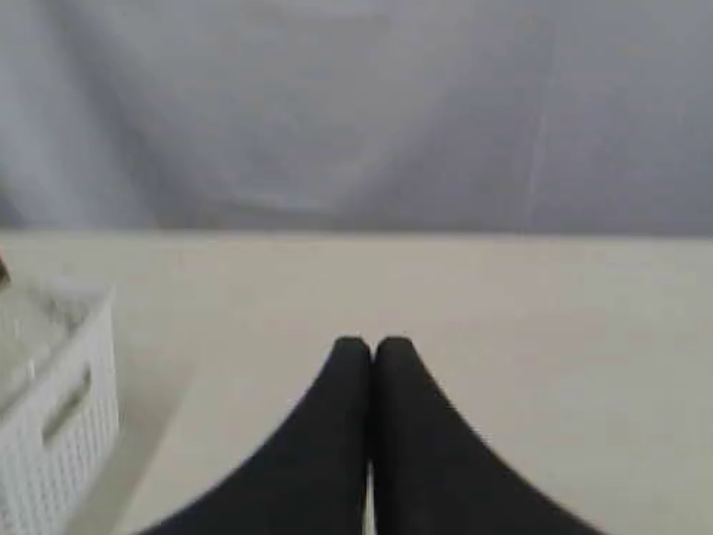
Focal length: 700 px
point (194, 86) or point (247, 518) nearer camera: Point (247, 518)
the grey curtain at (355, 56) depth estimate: 721 mm
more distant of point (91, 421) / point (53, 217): Point (53, 217)
